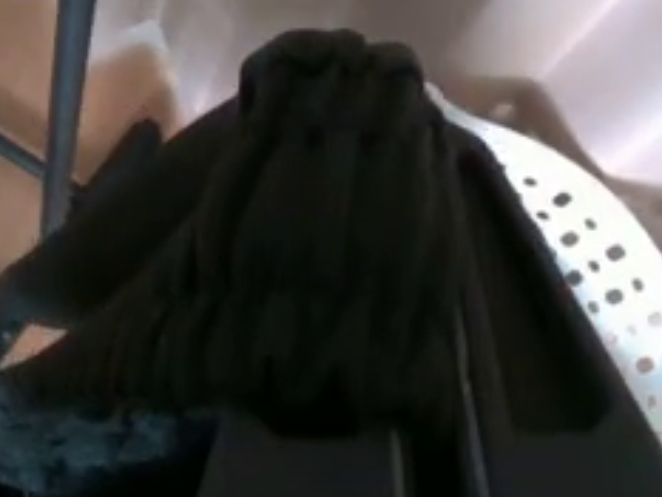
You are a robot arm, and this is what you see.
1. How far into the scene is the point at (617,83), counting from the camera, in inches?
30.8 inches
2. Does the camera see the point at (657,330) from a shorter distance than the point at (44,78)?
yes
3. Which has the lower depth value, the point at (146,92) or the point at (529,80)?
the point at (529,80)
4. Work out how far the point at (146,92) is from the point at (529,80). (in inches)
18.4 inches
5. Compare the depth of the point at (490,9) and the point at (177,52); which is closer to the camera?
the point at (490,9)
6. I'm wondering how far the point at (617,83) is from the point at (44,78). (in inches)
25.2 inches
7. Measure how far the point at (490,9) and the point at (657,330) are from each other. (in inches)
13.1 inches
